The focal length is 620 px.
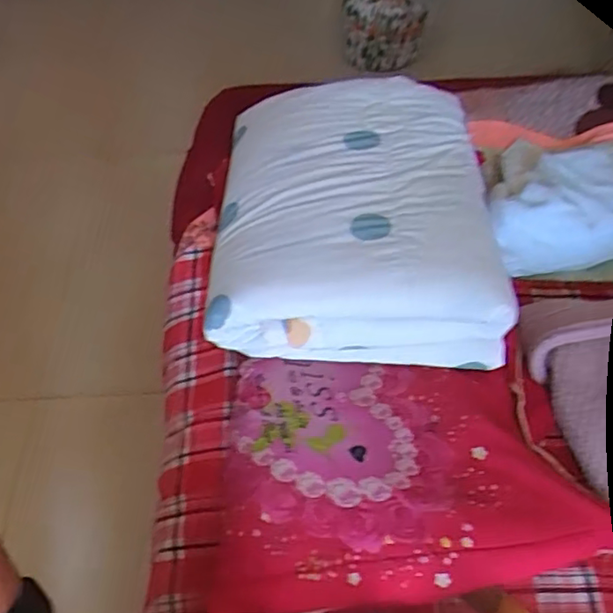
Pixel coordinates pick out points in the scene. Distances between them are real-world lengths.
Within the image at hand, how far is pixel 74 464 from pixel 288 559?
993 mm

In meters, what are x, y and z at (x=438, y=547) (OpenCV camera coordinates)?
(0.124, 0.227, 0.584)

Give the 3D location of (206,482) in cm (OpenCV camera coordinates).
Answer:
(-11.0, 19.3, 68.1)

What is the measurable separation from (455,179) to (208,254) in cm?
36.3

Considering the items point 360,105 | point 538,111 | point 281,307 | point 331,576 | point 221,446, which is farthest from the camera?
point 538,111

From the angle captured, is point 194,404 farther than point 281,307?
Yes

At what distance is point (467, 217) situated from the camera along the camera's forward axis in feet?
2.328

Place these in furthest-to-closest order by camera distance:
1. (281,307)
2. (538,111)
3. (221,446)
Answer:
(538,111) → (221,446) → (281,307)

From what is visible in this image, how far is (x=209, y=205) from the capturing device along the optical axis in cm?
99.2

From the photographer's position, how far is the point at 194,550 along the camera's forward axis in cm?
65.1

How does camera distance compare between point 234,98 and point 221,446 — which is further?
point 234,98

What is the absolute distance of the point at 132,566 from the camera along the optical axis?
1.389m

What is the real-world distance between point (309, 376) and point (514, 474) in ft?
0.775

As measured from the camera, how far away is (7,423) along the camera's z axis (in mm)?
1393

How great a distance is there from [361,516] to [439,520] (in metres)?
0.075

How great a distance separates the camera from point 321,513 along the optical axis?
595 mm

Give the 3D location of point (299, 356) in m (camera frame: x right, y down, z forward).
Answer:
(-0.008, 0.056, 0.699)

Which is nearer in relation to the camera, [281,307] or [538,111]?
[281,307]

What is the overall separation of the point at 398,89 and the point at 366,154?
134 mm

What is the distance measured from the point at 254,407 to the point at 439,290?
233 mm

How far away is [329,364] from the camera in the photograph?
0.712 meters

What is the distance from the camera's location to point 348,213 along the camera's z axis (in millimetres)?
699

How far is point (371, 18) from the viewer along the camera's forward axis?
84.65 inches
